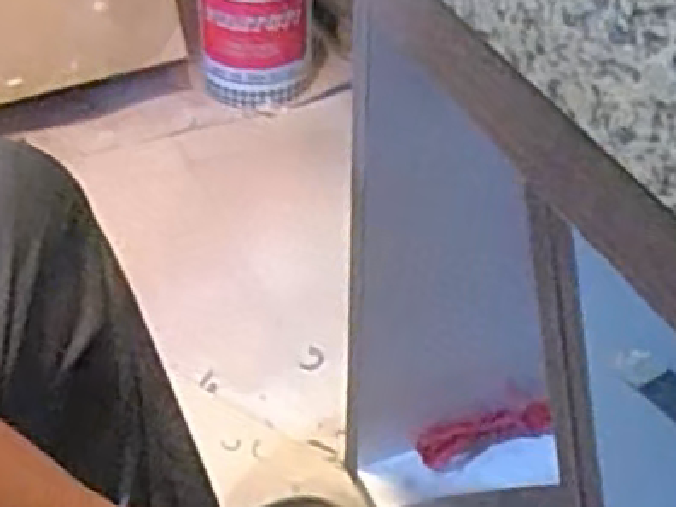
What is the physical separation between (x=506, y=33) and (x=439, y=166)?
0.979 feet

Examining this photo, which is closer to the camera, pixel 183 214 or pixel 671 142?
pixel 671 142

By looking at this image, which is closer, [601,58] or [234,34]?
[601,58]

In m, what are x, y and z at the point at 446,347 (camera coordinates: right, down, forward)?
(0.084, 0.073, 0.841)

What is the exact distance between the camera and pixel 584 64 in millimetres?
365

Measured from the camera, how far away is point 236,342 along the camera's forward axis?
1220 millimetres

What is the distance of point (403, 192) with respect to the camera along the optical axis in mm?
732

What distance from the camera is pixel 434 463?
87.5 centimetres

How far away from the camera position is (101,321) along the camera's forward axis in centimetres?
65.8

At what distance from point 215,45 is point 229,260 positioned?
0.400 m

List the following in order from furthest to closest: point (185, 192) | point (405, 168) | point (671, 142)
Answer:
point (185, 192) → point (405, 168) → point (671, 142)

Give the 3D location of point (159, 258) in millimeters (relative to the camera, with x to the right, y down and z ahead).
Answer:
(-221, 6, 1326)

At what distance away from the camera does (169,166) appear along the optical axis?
4.863ft

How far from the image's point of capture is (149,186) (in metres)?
1.437

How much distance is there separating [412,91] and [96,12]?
97.7 centimetres

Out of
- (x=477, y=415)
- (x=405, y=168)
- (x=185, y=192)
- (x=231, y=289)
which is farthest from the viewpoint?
(x=185, y=192)

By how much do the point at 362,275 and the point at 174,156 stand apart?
0.754 metres

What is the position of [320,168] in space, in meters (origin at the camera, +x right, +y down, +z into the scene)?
(-0.025, -0.115, 1.446)

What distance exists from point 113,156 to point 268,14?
0.984 feet

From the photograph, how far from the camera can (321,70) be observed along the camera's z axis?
172.7 centimetres

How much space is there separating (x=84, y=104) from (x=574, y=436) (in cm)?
111.7

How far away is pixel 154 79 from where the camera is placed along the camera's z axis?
162.2 cm

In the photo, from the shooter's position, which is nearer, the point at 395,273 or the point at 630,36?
the point at 630,36
